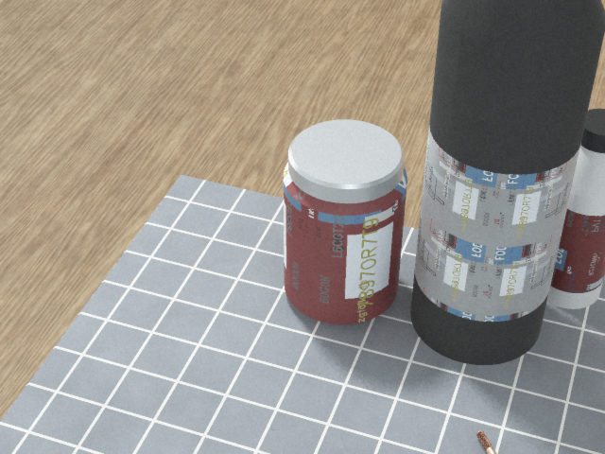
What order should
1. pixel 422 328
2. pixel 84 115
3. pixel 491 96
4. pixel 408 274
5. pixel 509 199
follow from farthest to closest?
pixel 84 115 > pixel 408 274 > pixel 422 328 > pixel 509 199 > pixel 491 96

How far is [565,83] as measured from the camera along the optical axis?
1.816 feet

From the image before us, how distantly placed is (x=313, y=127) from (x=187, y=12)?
1.772 meters

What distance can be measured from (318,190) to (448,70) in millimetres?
117

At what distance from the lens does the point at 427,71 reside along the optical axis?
2201 millimetres

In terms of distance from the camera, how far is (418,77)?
2.184 m

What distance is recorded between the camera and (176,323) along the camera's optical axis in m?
0.715

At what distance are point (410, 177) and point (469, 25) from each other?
54.42 inches

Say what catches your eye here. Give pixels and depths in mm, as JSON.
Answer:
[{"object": "jar", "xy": [343, 220], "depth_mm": 648}]

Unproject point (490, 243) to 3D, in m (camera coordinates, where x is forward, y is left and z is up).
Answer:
(0.621, -0.110, -0.010)

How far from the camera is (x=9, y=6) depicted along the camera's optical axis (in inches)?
94.56

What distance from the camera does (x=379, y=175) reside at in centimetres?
64.3

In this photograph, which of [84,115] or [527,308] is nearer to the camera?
[527,308]

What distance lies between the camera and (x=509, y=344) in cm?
67.8

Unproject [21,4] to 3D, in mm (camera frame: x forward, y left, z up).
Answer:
(2409, 638, 505)

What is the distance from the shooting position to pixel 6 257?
5.750ft

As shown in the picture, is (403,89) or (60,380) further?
(403,89)
